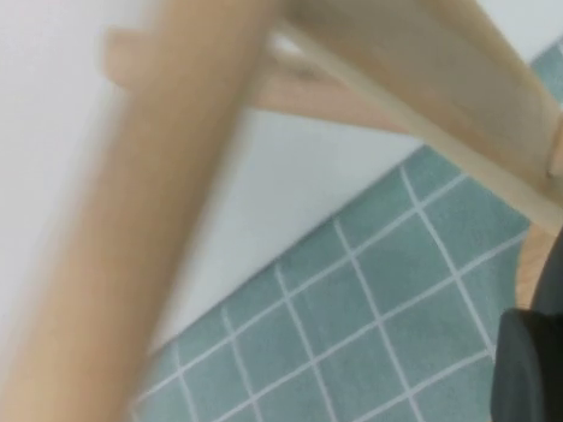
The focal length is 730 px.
From the viewpoint of this photo, the spot at pixel x=403, y=223 is 38.3 cm away.
The camera is separated from the spot at pixel x=249, y=322 by 44.5 cm.
Comparing the spot at pixel x=24, y=114 and the spot at pixel x=379, y=369, the more distant object is the spot at pixel x=379, y=369.
The actual distance between the spot at pixel x=403, y=223 and the spot at pixel x=249, y=322 is close to 12.1 cm.
Of the spot at pixel x=3, y=94 and the spot at pixel x=235, y=235, the camera is farther from the spot at pixel x=235, y=235.
Straight-line distance, the spot at pixel x=256, y=374 to the spot at pixel x=24, y=114: 21.1 cm.
The spot at pixel x=256, y=374 is at a depth of 43.3 cm.
